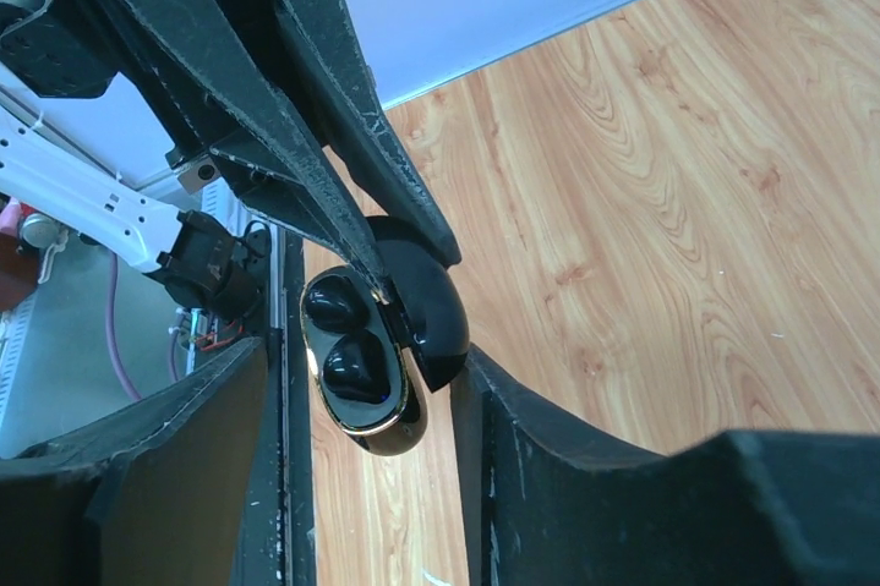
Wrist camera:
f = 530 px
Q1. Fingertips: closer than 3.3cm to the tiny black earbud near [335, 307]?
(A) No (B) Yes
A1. B

